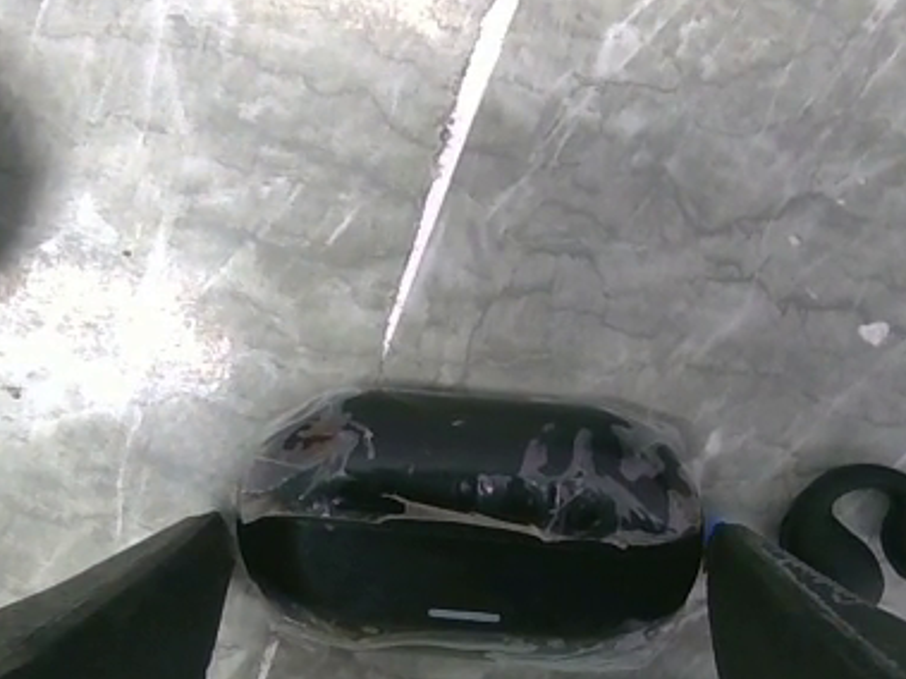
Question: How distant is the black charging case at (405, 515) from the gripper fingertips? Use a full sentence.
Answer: From the fingertips, the distance to the black charging case at (405, 515) comes to 2.6 cm.

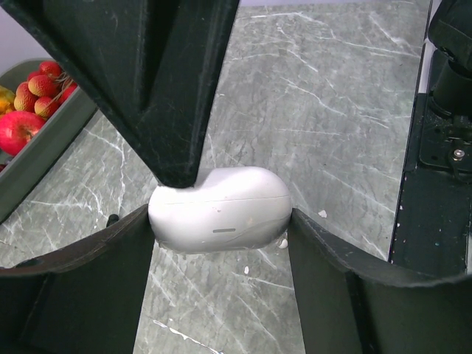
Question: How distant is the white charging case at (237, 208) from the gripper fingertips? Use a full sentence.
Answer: From the fingertips, the distance to the white charging case at (237, 208) comes to 2.6 cm.

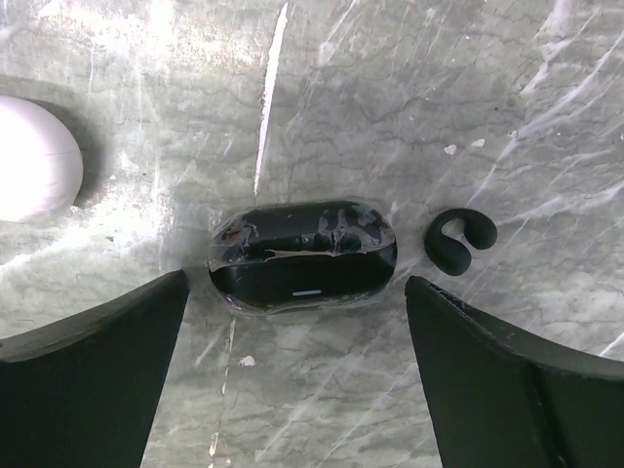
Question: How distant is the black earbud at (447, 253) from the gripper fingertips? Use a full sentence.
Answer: From the fingertips, the distance to the black earbud at (447, 253) comes to 5.9 cm.

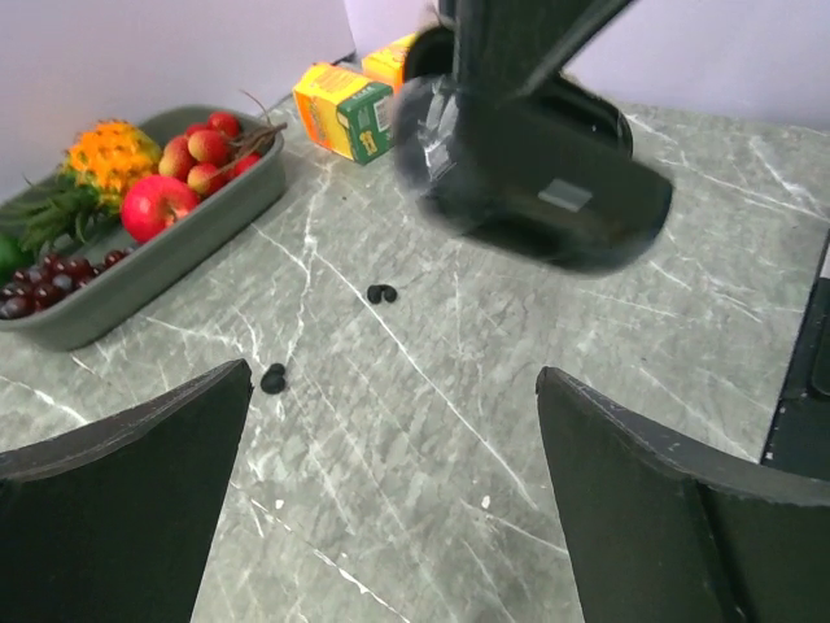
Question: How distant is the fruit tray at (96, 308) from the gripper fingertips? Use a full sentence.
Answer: From the fingertips, the distance to the fruit tray at (96, 308) comes to 42.8 cm.

